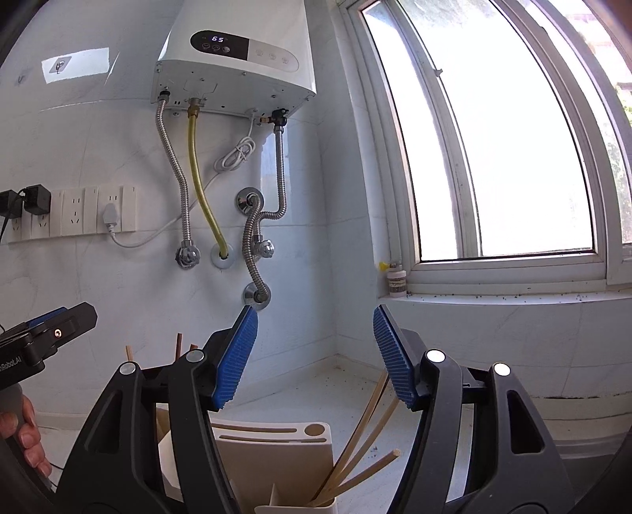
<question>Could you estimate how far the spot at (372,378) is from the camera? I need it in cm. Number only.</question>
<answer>53.0</answer>
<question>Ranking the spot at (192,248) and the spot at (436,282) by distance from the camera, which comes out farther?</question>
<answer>spot at (436,282)</answer>
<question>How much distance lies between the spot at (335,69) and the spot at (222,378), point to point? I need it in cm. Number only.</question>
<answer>76.8</answer>
